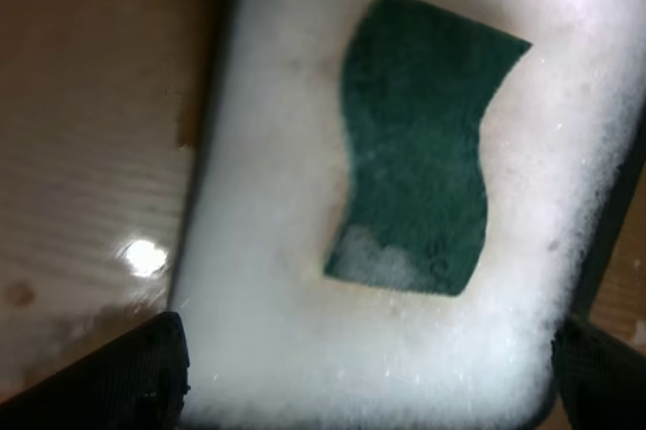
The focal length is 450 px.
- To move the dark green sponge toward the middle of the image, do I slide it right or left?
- left
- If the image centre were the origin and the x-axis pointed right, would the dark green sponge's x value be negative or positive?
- positive
